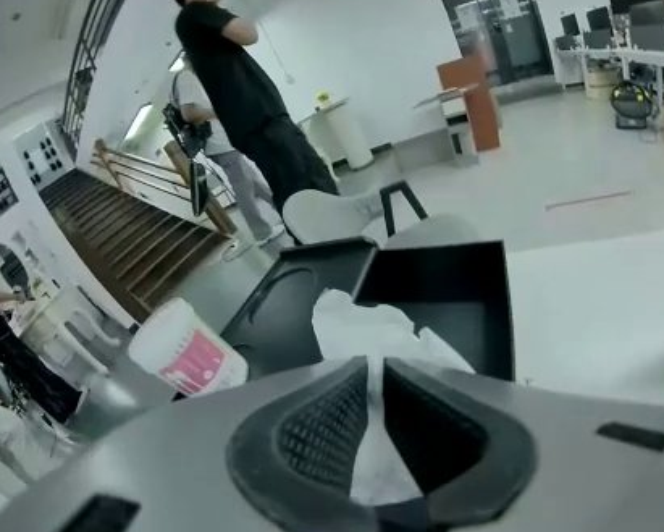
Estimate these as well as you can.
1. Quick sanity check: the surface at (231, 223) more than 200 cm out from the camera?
yep
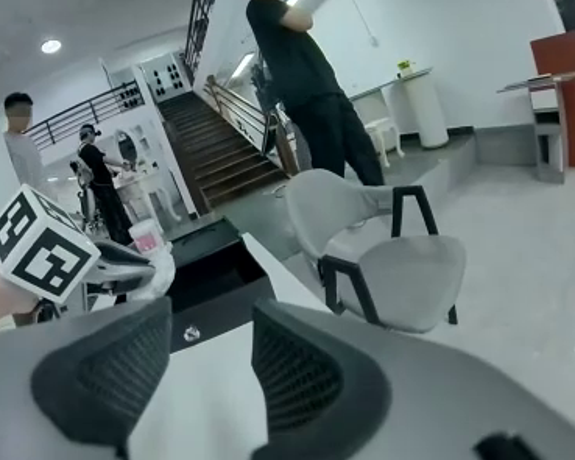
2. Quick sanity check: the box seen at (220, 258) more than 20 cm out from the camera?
yep
